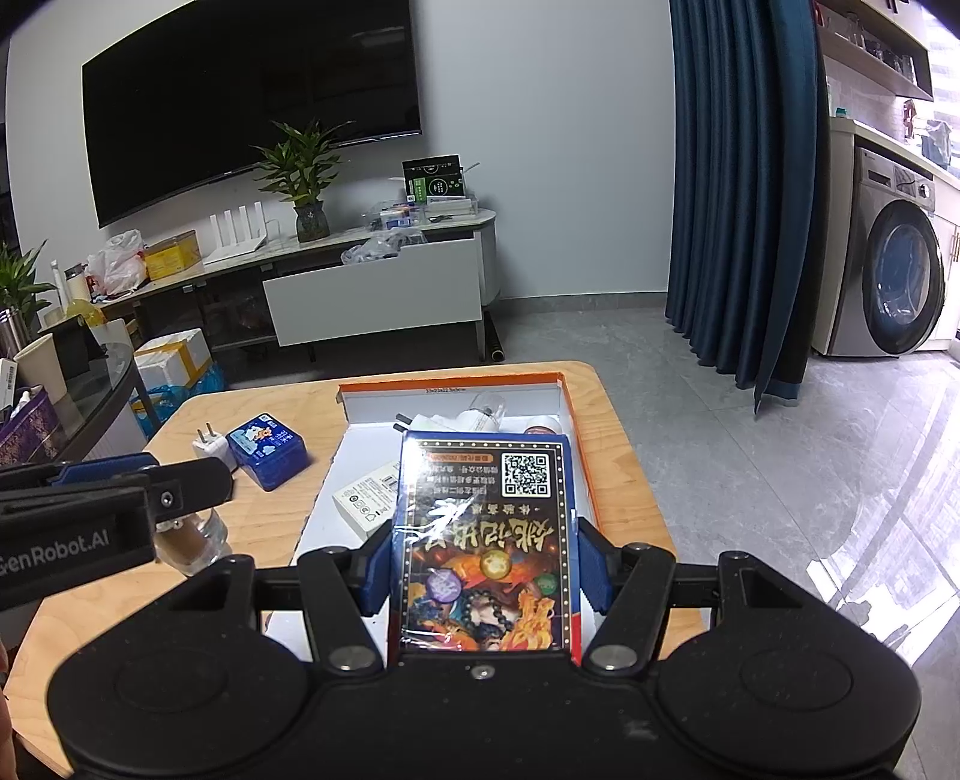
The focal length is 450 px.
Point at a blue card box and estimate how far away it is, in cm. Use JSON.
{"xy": [486, 510], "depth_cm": 12.6}
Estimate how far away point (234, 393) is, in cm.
57.0
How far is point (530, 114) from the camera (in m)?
1.268
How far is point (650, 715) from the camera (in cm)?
4.3
